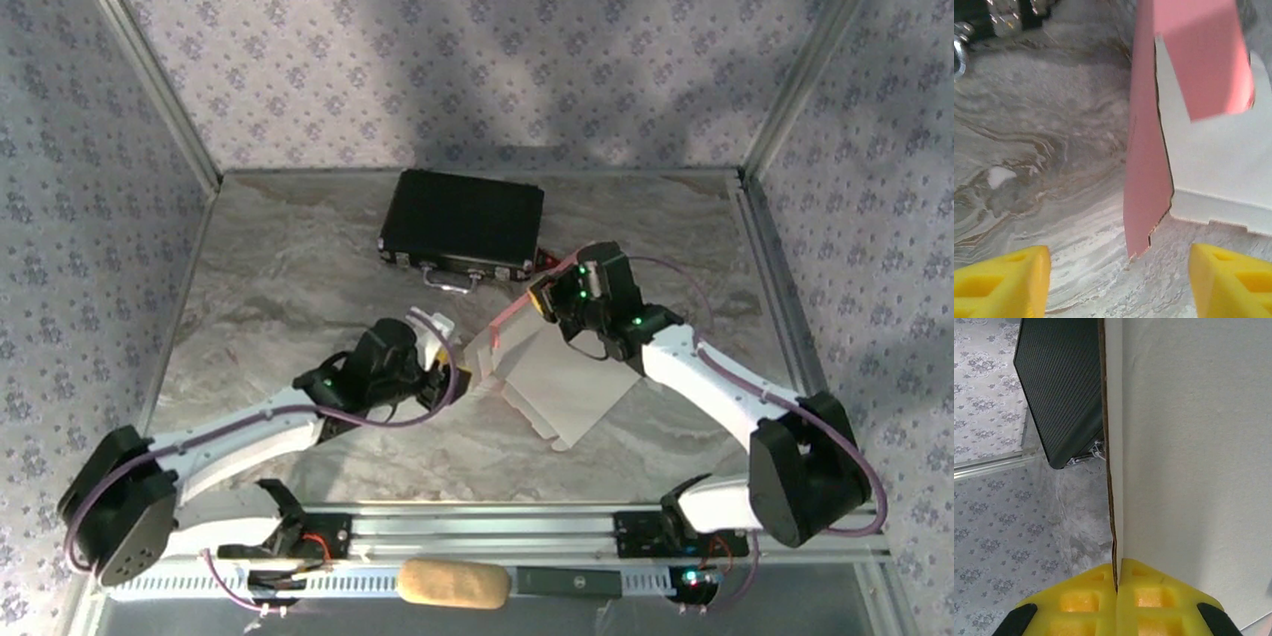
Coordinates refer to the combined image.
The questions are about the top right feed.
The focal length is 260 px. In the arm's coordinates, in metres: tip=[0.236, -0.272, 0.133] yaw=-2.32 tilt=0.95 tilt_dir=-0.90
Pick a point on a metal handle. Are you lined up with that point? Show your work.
Metal handle: at (962, 65)
Where the gripper would land if lowered vertically: (1087, 280)
Error right in the picture ≈ -0.126 m
Error up in the picture ≈ 0.175 m
Picture right, in the arm's axes = (cos(yaw), sin(yaw)) = (cos(-2.32), sin(-2.32)) = (-0.681, -0.732)
Picture up, in the arm's axes = (-sin(yaw), cos(yaw)) = (0.732, -0.681)
Move = error right · picture right + error up · picture up = -0.126 · (-0.681, -0.732) + 0.175 · (0.732, -0.681) = (0.214, -0.027) m
Target = tip + move = (0.236, -0.272) + (0.214, -0.027) = (0.450, -0.299) m
Distance to move = √(0.214² + (-0.027)²) = 0.216 m
Lined up (within 0.02 m)? 0.216 ≥ 0.02, so no
